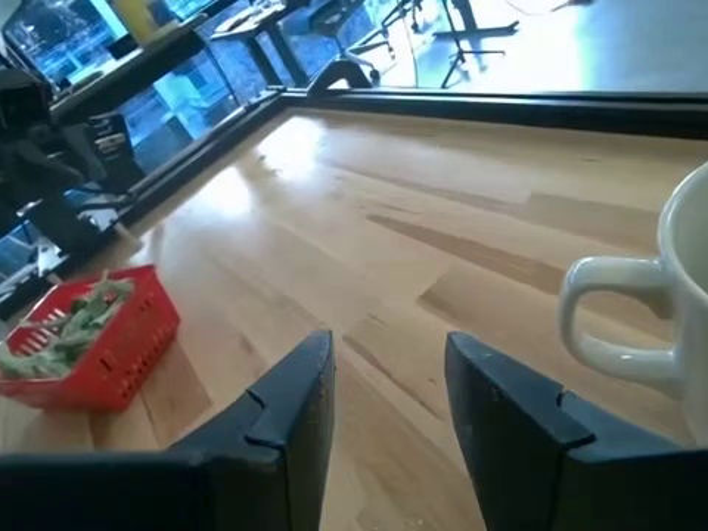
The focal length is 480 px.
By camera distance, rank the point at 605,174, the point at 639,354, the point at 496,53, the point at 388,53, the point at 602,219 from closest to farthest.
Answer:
the point at 639,354, the point at 602,219, the point at 605,174, the point at 496,53, the point at 388,53

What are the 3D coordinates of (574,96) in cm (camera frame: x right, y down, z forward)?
(16.8, -12.9, 36.6)

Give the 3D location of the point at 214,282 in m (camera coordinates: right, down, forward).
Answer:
(-0.127, 0.015, 0.437)

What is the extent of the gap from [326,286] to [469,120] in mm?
220

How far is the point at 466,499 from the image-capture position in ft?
0.651

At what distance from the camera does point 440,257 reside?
1.050ft

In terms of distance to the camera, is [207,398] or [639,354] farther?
[207,398]

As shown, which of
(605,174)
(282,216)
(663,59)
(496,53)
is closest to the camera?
(605,174)

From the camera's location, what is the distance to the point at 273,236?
0.452m

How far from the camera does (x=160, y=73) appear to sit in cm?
113.4

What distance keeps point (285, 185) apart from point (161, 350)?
0.750 feet

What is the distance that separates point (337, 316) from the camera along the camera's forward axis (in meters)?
0.325

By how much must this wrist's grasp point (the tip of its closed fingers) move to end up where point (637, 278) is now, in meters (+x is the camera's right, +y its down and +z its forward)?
(0.074, -0.015, 0.031)

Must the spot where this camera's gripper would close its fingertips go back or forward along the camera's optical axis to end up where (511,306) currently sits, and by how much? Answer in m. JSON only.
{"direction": "forward", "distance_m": 0.154}

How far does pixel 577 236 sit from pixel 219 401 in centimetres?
24.5

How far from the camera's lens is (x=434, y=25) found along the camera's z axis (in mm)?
3516

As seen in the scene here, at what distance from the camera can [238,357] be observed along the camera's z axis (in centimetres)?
34.0

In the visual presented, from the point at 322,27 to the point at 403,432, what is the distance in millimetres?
3471

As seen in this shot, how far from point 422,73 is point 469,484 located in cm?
312.9

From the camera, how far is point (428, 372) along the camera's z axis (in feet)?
0.839

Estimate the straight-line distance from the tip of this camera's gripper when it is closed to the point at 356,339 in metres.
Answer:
0.192

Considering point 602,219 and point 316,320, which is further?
point 316,320

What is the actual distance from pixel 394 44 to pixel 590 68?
1.656m

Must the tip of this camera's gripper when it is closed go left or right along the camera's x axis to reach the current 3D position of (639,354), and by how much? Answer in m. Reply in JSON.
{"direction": "right", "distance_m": 0.089}

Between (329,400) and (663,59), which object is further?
(663,59)

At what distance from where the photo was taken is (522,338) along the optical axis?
0.244 metres

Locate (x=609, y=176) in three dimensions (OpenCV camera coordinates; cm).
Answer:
(16.1, -5.6, 30.3)
